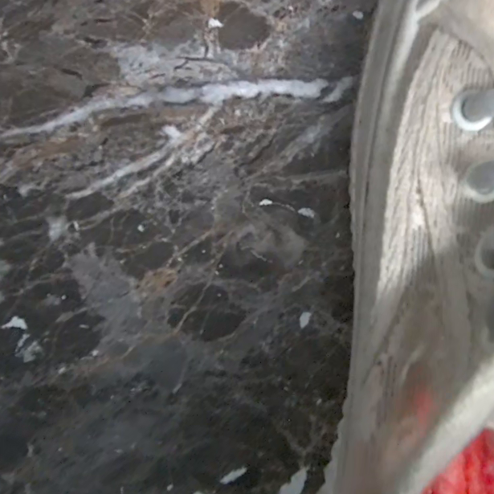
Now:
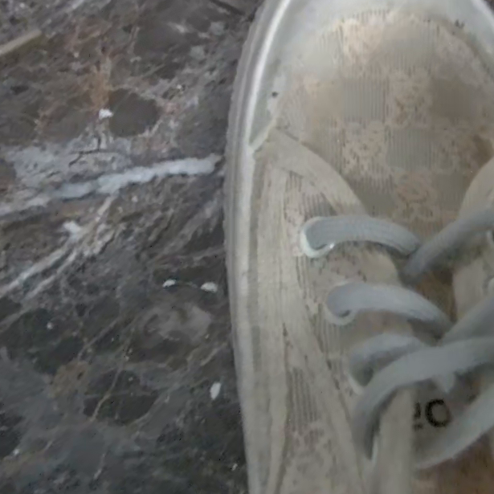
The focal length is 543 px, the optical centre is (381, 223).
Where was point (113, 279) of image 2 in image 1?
[210, 190]
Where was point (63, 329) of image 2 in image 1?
[154, 234]
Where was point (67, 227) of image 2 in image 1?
[167, 131]
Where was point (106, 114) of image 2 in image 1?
[215, 24]
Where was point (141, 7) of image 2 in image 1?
out of view
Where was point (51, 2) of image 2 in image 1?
out of view
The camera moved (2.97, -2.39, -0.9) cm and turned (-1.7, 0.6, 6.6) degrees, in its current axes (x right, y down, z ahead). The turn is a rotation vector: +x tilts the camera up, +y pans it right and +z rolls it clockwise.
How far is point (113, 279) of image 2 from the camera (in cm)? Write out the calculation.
Match in image 1: (210, 190)
Lens distortion: small
With the camera's turn undone = (210, 190) rotated by (1.7, -0.6, -6.6) degrees = (200, 194)
Parallax in x = 200 − 113 = 87 px
Pixels from centre = 200 − 381 = -181 px
Depth = (focal length × move right − pixels from centre × move ahead) / parallax = (543 × 2.97 − (-181) × (-0.9)) / 87 = (1612.71 − 162.9) / 87 = 1449.81 / 87 = 16.7 cm
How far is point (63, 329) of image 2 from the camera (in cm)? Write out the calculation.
Match in image 1: (154, 234)
Lens distortion: small, but non-square pixels can throw off triangulation
Estimated depth ≈ 16.1 cm
